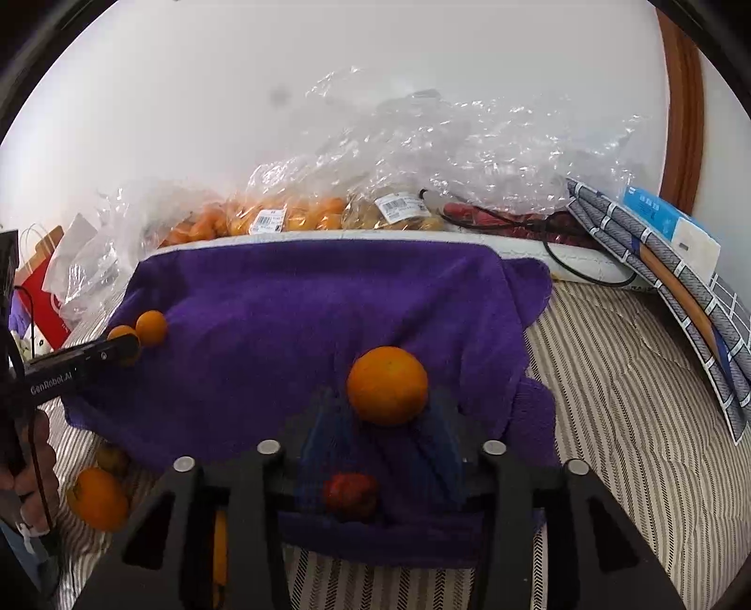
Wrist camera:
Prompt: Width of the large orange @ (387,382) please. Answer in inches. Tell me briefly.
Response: 1.5 inches, roughly.

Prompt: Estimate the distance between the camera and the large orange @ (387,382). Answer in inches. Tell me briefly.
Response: The large orange @ (387,382) sits about 5.1 inches away.

